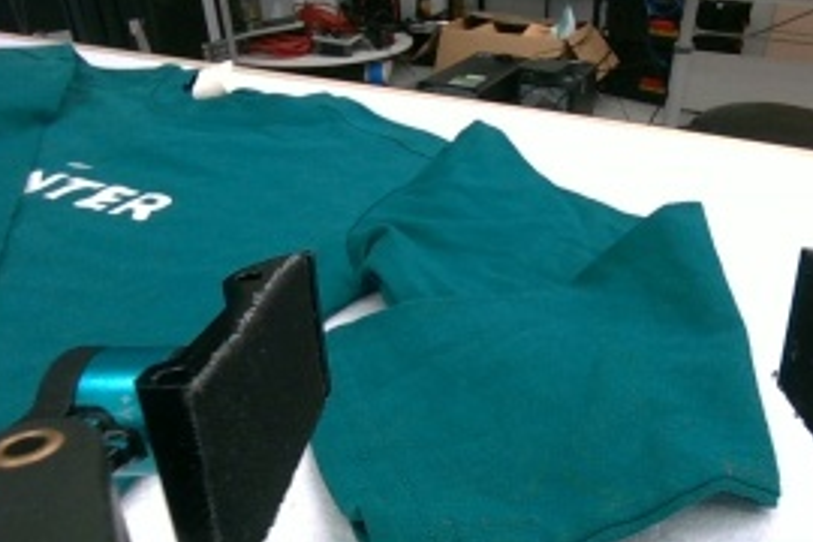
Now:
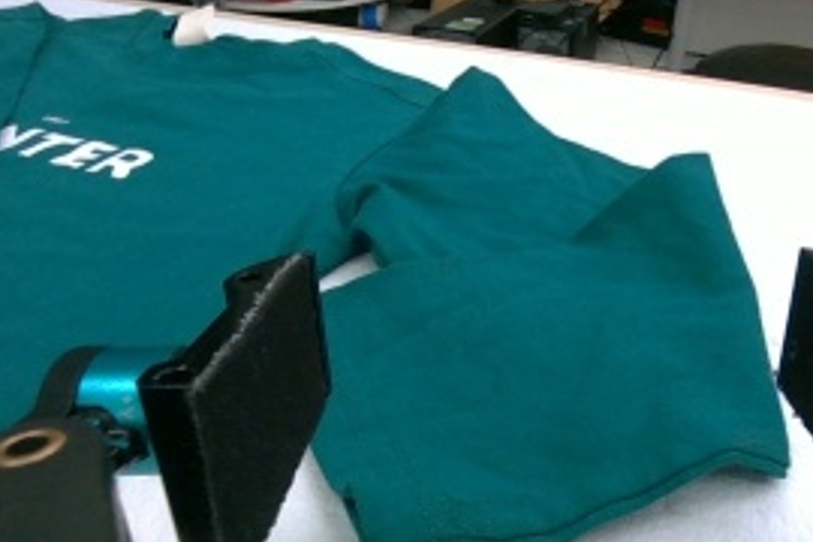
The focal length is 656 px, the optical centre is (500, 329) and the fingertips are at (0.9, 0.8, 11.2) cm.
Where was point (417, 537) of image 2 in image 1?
out of view
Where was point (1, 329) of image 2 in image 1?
[30, 361]
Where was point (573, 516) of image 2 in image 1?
[573, 540]
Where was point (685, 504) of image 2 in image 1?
[680, 531]
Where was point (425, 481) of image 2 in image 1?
[431, 506]
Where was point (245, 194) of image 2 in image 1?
[259, 236]
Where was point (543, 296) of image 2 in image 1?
[544, 335]
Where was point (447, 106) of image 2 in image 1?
[452, 157]
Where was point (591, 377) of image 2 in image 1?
[590, 410]
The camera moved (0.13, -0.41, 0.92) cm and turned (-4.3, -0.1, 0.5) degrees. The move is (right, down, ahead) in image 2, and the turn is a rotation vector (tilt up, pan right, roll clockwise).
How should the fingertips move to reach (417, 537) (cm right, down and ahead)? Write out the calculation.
In image 1: out of view, so can't triangulate
Depth by eye ≈ 13.1 cm
Right of the camera = (x − centre x) × depth ÷ focal length = (417 − 500) × 13.1 ÷ 656 = -1.7 cm
Down from the camera = (y − centre y) × depth ÷ focal length = (537 − 329) × 13.1 ÷ 656 = 4.2 cm
Offset = (right, down, depth) − fingertips = (-1.7, 4.2, 13.1) − (0.9, 0.8, 11.2) = (-2.6, 3.4, 1.9) cm
Would closing now pinch that exact spot? no
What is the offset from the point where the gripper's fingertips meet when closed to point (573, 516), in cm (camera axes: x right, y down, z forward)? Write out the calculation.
In image 1: (573, 540)
Lens distortion: small
Corrected for the turn = (573, 540) rotated by (4.3, 0.1, -0.5) degrees = (574, 486)
Shift in y = 486 − 516 = -30 px
Pixels from centre = 486 − 329 = 157 px
Depth = (focal length × move down − pixels from centre × move ahead) ÷ shift = (656 × (-0.41) − 157 × 0.92) ÷ (-30) = (-268.96 − 144.44) ÷ (-30) = -413.4 ÷ (-30) = 13.8 cm
Right of the camera = (x − centre x) × depth ÷ focal length = (573 − 500) × 13.8 ÷ 656 = 1.5 cm
Down from the camera = (y − centre y) × depth ÷ focal length = (516 − 329) × 13.8 ÷ 656 = 3.9 cm
Offset = (right, down, depth) − fingertips = (1.5, 3.9, 13.8) − (0.9, 0.8, 11.2) = (0.6, 3.1, 2.6) cm
Would closing now pinch that exact spot? no
